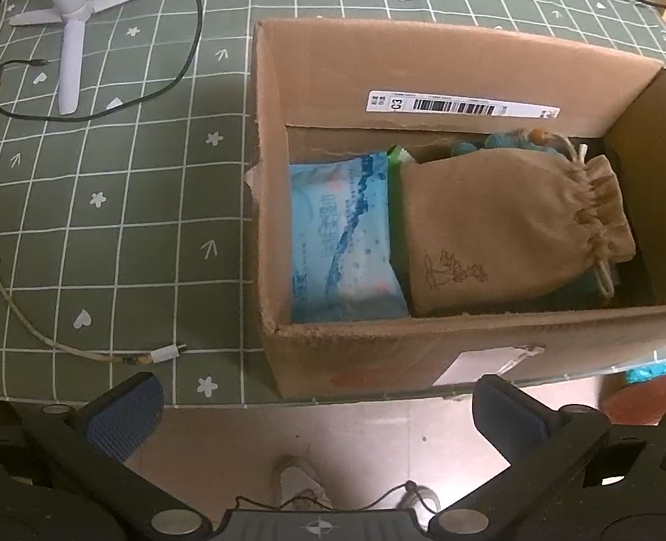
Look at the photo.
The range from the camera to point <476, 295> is 26 centimeters.
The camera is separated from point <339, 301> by 28 centimeters.
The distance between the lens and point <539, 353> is 23 centimeters.
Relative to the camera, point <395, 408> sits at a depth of 104 centimeters.
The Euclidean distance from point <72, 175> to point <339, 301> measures 26 centimeters.
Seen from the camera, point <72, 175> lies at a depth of 37 centimeters.
